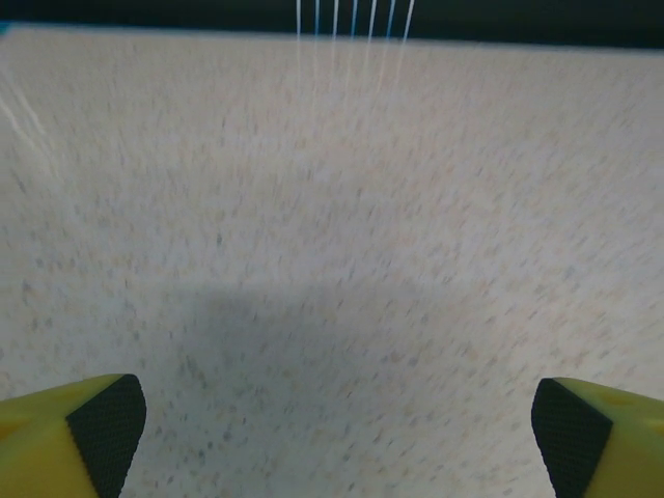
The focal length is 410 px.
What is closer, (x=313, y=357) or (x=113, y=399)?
(x=113, y=399)

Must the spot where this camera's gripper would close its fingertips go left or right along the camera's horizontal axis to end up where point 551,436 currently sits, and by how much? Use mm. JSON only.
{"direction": "right", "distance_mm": 46}

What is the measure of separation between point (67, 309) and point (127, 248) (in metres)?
0.04

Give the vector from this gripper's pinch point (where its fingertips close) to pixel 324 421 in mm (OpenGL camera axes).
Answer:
(-5, -45, -92)

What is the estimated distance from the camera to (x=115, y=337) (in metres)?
0.20

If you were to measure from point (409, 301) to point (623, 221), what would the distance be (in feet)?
0.55

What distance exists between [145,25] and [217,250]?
1.057 feet

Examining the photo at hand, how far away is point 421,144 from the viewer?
1.006 ft

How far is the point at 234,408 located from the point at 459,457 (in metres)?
0.10

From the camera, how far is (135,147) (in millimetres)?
289

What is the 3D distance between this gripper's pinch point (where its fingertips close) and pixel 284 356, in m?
0.11

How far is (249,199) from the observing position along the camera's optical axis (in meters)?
0.27

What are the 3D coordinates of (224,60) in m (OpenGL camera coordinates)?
(-0.098, 0.171, -0.365)

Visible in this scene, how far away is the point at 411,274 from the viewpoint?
0.24 meters

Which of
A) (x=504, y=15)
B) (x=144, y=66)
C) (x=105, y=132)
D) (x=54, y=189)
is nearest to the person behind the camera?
(x=54, y=189)

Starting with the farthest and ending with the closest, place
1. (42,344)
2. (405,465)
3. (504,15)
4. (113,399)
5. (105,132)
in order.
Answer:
(504,15)
(105,132)
(42,344)
(405,465)
(113,399)

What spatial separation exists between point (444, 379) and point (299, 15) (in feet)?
1.25

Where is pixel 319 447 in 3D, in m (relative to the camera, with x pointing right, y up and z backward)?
(-0.006, -0.088, -0.178)

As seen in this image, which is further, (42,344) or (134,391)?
(42,344)

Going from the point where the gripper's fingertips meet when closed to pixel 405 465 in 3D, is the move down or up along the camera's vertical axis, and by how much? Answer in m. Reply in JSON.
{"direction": "down", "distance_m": 0.061}

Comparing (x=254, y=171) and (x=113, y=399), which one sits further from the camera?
(x=254, y=171)

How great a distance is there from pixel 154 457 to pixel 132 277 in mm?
97

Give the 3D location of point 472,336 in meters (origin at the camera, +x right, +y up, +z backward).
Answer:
(0.075, -0.047, -0.214)

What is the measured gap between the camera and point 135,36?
15.08 inches

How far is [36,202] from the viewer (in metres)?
0.25

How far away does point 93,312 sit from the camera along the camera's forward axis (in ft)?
0.69

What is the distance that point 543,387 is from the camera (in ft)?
0.29
